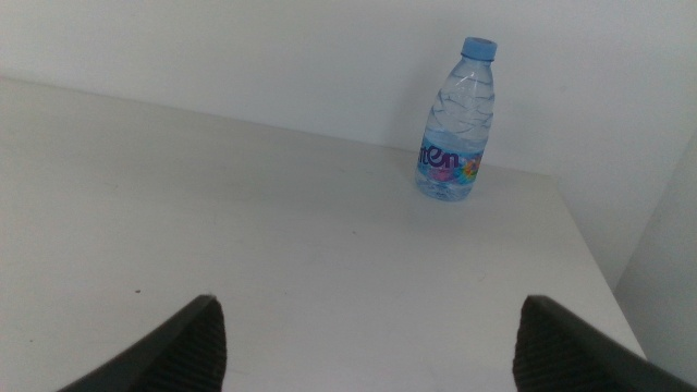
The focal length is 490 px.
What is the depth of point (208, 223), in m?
0.441
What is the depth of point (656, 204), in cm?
64.2
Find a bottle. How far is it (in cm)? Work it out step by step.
Position in the image: (455, 134)
Edge pixels: (440, 198), (479, 38)
Span in the image = √((479 − 440)² + (198 − 38)²) = 165 px
Physical span ≈ 16.8 cm
Distance = focal length × physical span ÷ span in the image = 490 × 16.8 ÷ 165 = 49.9 cm
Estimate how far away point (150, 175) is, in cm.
50.0
